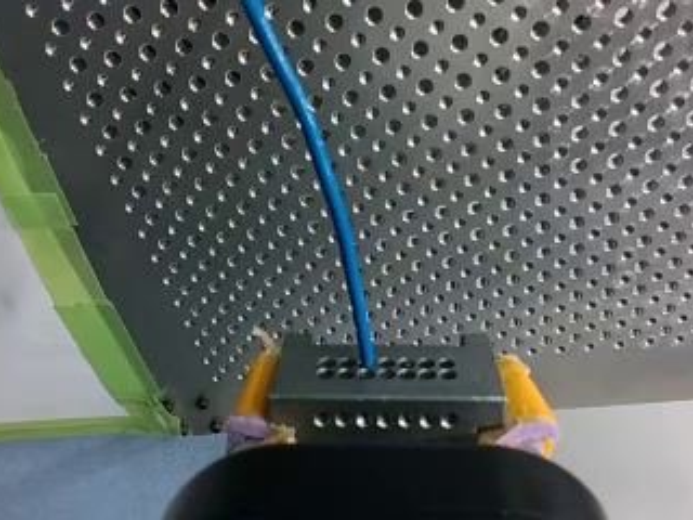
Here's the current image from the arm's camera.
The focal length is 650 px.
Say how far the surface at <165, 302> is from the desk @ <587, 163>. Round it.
29 centimetres
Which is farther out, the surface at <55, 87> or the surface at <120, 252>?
The surface at <120, 252>
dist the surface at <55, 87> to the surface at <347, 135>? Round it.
16 centimetres
